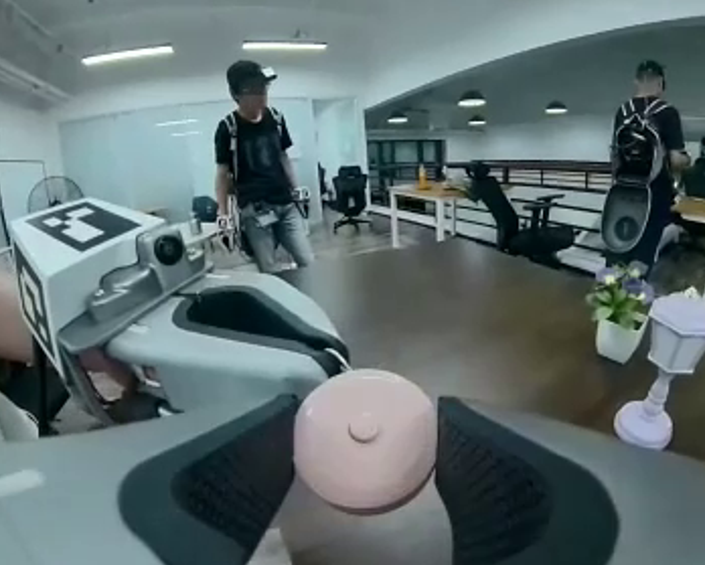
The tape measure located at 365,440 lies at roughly 0.09 m from the camera.
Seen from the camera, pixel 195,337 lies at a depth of 0.13 m.
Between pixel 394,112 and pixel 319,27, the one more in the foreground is pixel 319,27.
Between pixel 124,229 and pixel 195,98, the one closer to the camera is pixel 124,229.
